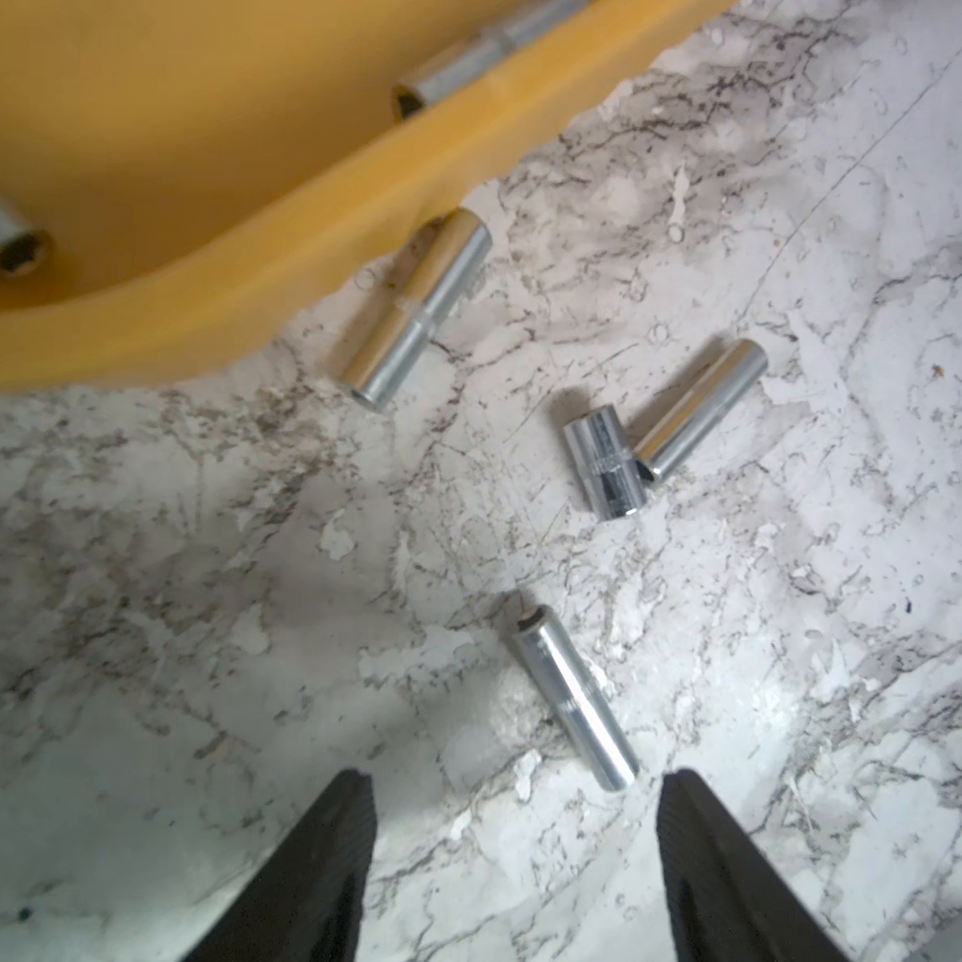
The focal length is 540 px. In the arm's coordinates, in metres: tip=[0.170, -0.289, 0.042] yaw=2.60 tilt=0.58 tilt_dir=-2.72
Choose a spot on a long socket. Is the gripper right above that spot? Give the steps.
Long socket: pixel (573, 705)
Going straight down, the gripper lands at: (456, 720)
Error right in the picture ≈ 0.026 m
Error up in the picture ≈ 0.003 m
Picture right, in the arm's axes = (cos(yaw), sin(yaw)) = (cos(2.60), sin(2.60)) = (-0.857, 0.516)
Picture up, in the arm's axes = (-sin(yaw), cos(yaw)) = (-0.516, -0.857)
Move = error right * picture right + error up * picture up = 0.026 * (-0.857, 0.516) + 0.003 * (-0.516, -0.857) = (-0.024, 0.011) m
Target = tip + move = (0.170, -0.289) + (-0.024, 0.011) = (0.146, -0.278) m
Length of the move = sqrt((-0.024)^2 + 0.011^2) = 0.026 m
Lined up (within 0.02 m)? 0.026 >= 0.02, so no
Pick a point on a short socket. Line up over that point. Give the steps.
Short socket: pixel (604, 467)
Going straight down, the gripper lands at: (456, 720)
Error right in the picture ≈ 0.035 m
Error up in the picture ≈ 0.055 m
Picture right, in the arm's axes = (cos(yaw), sin(yaw)) = (cos(2.60), sin(2.60)) = (-0.857, 0.516)
Picture up, in the arm's axes = (-sin(yaw), cos(yaw)) = (-0.516, -0.857)
Move = error right * picture right + error up * picture up = 0.035 * (-0.857, 0.516) + 0.055 * (-0.516, -0.857) = (-0.058, -0.029) m
Target = tip + move = (0.170, -0.289) + (-0.058, -0.029) = (0.112, -0.318) m
Length of the move = sqrt((-0.058)^2 + (-0.029)^2) = 0.065 m
Already lined up (within 0.02 m)? 0.065 >= 0.02, so no
